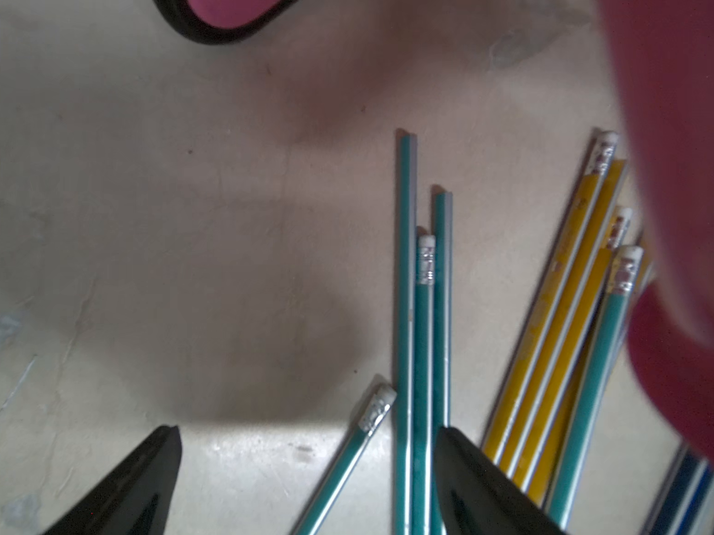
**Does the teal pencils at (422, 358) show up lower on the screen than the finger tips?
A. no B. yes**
A

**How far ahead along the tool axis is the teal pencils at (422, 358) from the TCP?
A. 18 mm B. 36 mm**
B

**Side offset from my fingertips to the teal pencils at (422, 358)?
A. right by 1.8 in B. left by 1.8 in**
A

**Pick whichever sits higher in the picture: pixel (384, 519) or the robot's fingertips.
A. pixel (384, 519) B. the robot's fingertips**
B

